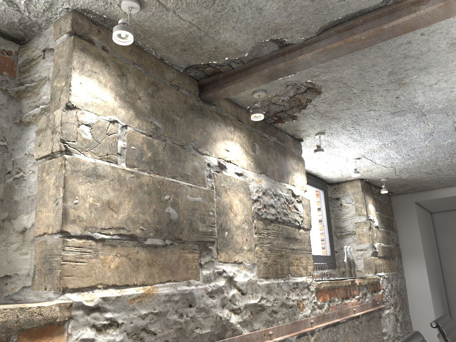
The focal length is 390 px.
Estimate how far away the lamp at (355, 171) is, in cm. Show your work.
Endpoints: (356, 157), (355, 177)
Actual size: about 18.2 cm
Size in pixels = sqrt((356 - 355)^2 + (177 - 157)^2) = 20 px
Distance = focal length * actual size / size in pixels = 390 * 18.2 / 20 = 354.9 cm
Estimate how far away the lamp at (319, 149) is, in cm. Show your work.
Endpoints: (319, 132), (319, 158)
Actual size: about 19.5 cm
Size in pixels = 158 - 132 = 26 px
Distance = focal length * actual size / size in pixels = 390 * 19.5 / 26 = 292.5 cm
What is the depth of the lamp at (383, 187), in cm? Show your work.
Endpoints: (383, 178), (384, 193)
Actual size: about 17.7 cm
Size in pixels = sqrt((384 - 383)^2 + (193 - 178)^2) = 15 px
Distance = focal length * actual size / size in pixels = 390 * 17.7 / 15 = 460.2 cm
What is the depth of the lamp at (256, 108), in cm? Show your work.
Endpoints: (259, 89), (256, 121)
Actual size: about 18.1 cm
Size in pixels = sqrt((259 - 256)^2 + (121 - 89)^2) = 32 px
Distance = focal length * actual size / size in pixels = 390 * 18.1 / 32 = 220.6 cm
